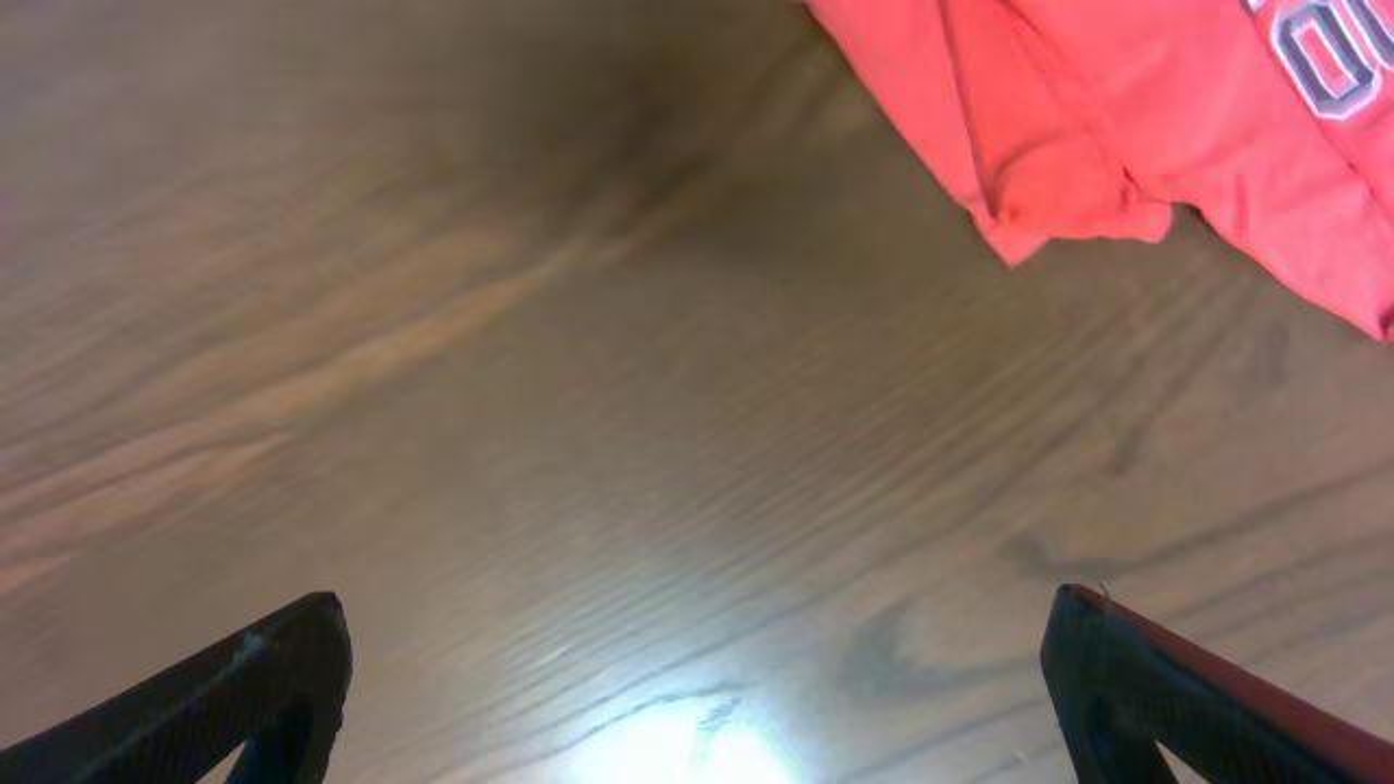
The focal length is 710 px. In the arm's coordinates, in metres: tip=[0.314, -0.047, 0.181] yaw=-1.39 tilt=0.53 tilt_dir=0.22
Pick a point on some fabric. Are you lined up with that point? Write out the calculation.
Fabric: pixel (1085, 109)
Going straight down, the gripper lands at: (704, 522)
Gap right in the picture ≈ 0.155 m
Gap up in the picture ≈ 0.168 m
Picture right, in the arm's axes = (cos(yaw), sin(yaw)) = (cos(-1.39), sin(-1.39)) = (0.180, -0.984)
Picture up, in the arm's axes = (-sin(yaw), cos(yaw)) = (0.984, 0.180)
Move = gap right × picture right + gap up × picture up = 0.155 × (0.180, -0.984) + 0.168 × (0.984, 0.180) = (0.193, -0.122) m
Target = tip + move = (0.314, -0.047) + (0.193, -0.122) = (0.507, -0.169) m
Length of the move = √(0.193² + (-0.122)²) = 0.228 m
Lined up (within 0.02 m)? 0.228 ≥ 0.02, so no
